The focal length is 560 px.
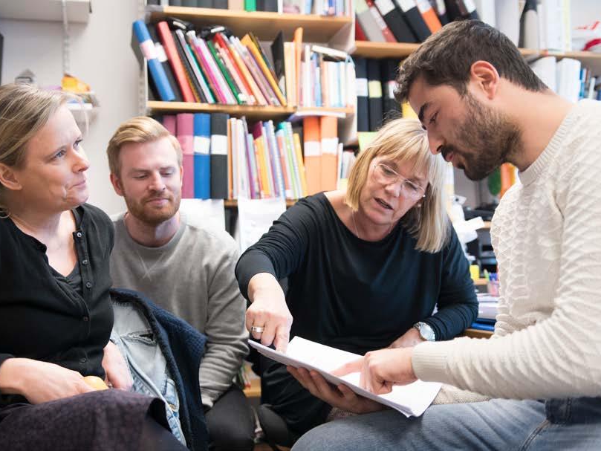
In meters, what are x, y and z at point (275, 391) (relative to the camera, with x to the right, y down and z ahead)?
(-0.07, 0.49, 1.67)

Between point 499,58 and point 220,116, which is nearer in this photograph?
point 499,58

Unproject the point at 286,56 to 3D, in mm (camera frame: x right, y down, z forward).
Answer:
(-61, -727, 2420)

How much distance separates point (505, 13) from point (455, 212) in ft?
3.20

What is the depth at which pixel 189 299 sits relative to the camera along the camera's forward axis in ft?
6.12

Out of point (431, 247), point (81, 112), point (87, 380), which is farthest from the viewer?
point (81, 112)

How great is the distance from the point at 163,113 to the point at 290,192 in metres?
0.65

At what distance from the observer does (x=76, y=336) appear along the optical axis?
117cm

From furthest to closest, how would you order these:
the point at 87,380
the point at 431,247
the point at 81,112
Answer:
the point at 81,112 > the point at 431,247 > the point at 87,380

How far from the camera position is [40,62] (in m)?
2.47

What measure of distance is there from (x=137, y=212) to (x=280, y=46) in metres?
1.05

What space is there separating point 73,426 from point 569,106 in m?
1.03

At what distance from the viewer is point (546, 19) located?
8.96ft

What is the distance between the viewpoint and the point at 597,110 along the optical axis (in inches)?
40.0

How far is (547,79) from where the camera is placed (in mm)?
2682

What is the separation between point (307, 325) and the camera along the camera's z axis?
1.66 m

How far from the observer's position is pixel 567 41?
2.75 meters

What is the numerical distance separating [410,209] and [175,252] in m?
0.78

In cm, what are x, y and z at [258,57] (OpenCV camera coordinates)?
(-18, -72, 240)

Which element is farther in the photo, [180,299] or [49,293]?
[180,299]

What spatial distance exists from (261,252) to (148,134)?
67 centimetres

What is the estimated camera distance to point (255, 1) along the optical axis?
2.41 metres
